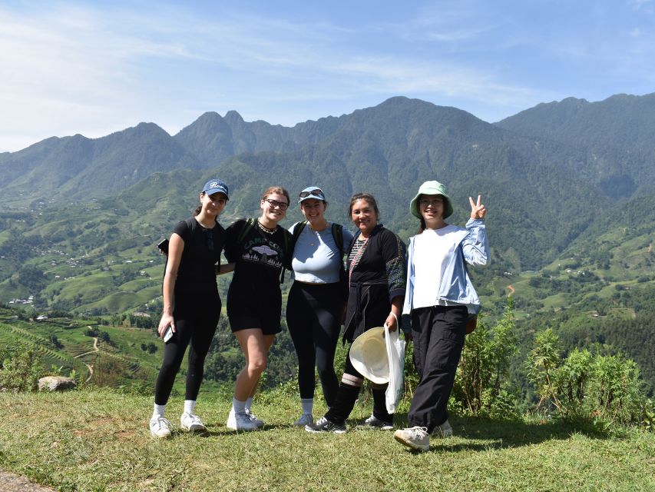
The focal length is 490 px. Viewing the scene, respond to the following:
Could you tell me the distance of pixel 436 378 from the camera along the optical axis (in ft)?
15.2

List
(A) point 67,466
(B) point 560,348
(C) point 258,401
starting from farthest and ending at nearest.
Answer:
(C) point 258,401 > (B) point 560,348 > (A) point 67,466

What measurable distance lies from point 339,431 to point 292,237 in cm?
218

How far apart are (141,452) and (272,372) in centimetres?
6191

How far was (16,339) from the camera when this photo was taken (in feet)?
27.3

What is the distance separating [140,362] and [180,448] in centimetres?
7362

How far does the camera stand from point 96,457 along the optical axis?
4346 mm

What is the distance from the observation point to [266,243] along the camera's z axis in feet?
17.7

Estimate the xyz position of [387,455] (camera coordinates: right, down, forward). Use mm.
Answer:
(544, 1903, 4417)

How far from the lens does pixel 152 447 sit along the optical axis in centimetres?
458

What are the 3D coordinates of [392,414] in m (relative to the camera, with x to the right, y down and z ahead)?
(0.75, 1.95, 5.62)

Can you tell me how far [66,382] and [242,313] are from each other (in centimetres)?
507

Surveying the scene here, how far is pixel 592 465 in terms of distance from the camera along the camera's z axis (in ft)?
13.7

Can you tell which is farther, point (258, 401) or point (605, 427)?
point (258, 401)

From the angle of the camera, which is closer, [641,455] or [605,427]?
[641,455]

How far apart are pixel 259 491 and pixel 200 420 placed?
7.64 ft

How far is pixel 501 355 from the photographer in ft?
22.1

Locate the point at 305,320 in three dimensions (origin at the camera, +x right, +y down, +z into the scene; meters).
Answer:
(-0.25, 0.84, 5.45)

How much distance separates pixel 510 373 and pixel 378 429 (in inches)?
98.4

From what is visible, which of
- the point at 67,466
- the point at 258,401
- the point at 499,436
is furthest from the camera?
the point at 258,401

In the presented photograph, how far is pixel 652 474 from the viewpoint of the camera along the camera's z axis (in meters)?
3.99

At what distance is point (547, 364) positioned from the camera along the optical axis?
6.48 meters

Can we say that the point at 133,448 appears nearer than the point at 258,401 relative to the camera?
Yes
